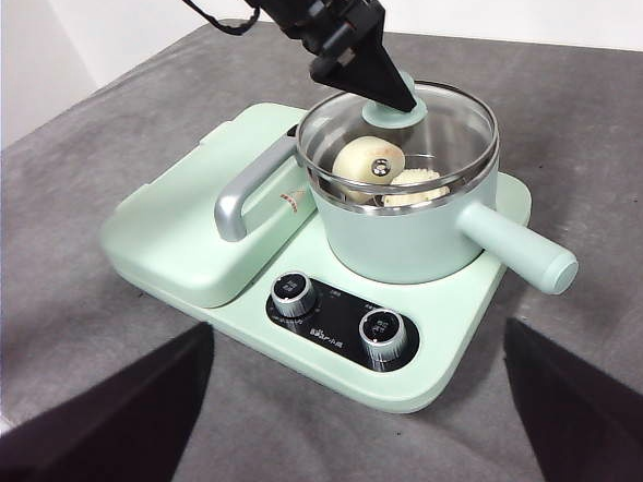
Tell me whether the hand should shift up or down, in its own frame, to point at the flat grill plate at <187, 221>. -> To aim directly at the flat grill plate at <187, 221>, the end effector must shift, in its own frame, down.
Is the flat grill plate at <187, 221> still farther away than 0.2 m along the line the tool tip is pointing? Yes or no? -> Yes
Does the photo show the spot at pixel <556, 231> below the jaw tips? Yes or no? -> No.
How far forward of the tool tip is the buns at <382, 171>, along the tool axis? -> In the gripper's forward direction, the gap from the tips to the buns at <382, 171> measures 0.292 m.
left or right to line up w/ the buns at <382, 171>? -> Relative to my fingers, the buns at <382, 171> are on my right.
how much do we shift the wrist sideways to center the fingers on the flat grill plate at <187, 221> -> The arm's lateral step to align the jaws with the flat grill plate at <187, 221> is 0.157 m left.
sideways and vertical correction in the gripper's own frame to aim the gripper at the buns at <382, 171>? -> The sideways and vertical offset from the gripper's axis to the buns at <382, 171> is 0.020 m right and 0.039 m down.
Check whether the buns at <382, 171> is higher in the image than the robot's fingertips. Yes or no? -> Yes.
